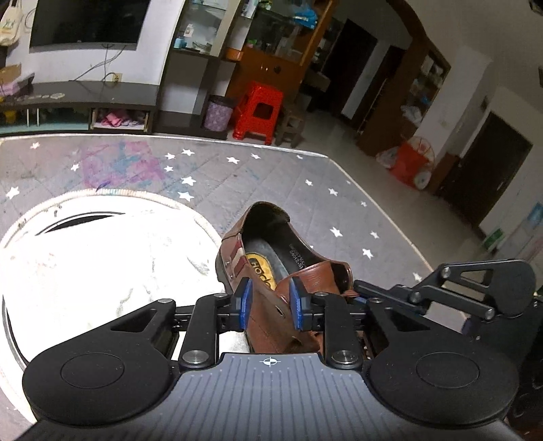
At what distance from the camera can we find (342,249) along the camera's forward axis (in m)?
0.408

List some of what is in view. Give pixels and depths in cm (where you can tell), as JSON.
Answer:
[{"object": "brown leather shoe", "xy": [325, 271], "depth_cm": 21.8}, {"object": "TV", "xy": [88, 20]}, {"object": "red stool", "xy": [259, 112], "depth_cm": 213.3}, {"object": "grey star-patterned mat", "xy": [237, 176], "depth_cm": 45.4}, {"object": "white round cloth", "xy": [85, 271], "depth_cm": 21.0}]

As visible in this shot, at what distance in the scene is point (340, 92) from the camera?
4.516 meters

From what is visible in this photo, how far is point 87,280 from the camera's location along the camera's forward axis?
0.205 meters

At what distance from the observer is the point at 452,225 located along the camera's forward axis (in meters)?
3.085

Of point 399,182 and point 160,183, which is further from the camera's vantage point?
point 399,182

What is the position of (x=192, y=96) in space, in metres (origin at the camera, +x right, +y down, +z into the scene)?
(-0.695, -1.139, 2.015)

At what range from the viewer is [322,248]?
391mm

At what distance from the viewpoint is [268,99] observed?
81.07 inches

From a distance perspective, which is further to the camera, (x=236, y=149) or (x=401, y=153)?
(x=401, y=153)

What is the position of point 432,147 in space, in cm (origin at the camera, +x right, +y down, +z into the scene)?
(258.1, -119.6, 329.6)

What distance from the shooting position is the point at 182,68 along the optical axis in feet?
5.816

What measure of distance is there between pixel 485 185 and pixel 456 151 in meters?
0.794

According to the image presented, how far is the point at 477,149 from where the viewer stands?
3191 millimetres

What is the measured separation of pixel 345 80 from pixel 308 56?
8.908ft

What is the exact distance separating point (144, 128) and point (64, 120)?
0.671 m

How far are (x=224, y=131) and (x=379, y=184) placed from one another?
76.38 inches

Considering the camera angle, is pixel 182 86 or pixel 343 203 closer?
pixel 343 203
